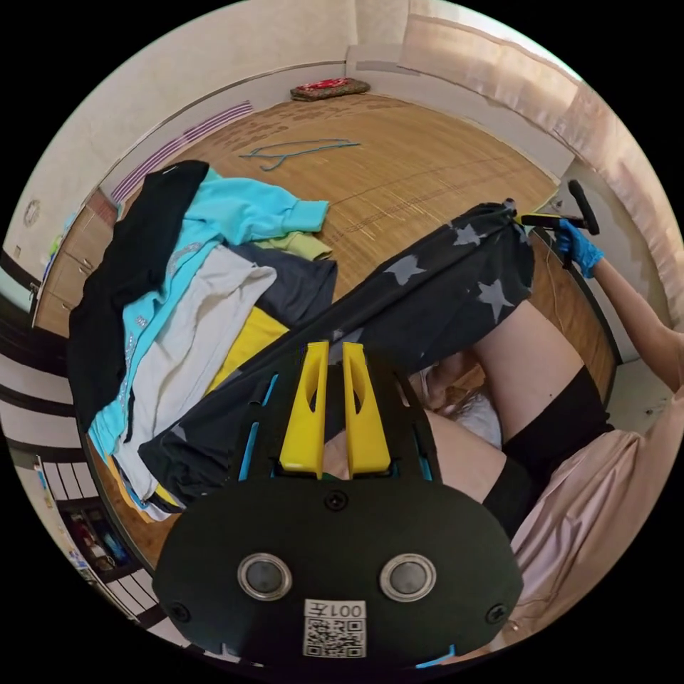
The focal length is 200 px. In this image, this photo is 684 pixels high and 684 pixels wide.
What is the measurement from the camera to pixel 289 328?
0.278 m

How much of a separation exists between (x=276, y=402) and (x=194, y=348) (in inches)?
10.05

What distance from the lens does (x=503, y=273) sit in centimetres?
27.9

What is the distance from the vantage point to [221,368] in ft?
0.824

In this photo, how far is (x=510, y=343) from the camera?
0.268 meters

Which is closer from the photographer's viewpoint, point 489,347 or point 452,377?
point 489,347

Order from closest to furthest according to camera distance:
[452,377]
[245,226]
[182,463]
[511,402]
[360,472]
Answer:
[360,472], [182,463], [511,402], [245,226], [452,377]

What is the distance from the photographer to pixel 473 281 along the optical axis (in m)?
0.278

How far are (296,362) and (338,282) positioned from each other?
0.236 metres

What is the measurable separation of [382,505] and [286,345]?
226mm

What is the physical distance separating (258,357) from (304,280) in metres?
0.139

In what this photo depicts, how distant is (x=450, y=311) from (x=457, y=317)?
0.016m

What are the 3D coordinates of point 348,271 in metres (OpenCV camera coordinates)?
(0.007, -0.121, 0.315)

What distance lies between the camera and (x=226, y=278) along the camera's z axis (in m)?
0.266

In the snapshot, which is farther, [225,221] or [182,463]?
[225,221]

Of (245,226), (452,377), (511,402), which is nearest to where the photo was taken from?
(511,402)

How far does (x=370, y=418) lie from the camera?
77 millimetres

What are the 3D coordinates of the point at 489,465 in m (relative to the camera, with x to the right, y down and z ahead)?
(0.201, 0.165, 0.203)

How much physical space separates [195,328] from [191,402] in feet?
0.351

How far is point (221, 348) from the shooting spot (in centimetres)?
25.0

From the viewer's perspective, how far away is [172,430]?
0.602ft

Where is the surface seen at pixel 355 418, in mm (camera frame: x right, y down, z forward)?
(5, 29, 77)

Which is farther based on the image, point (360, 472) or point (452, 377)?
point (452, 377)
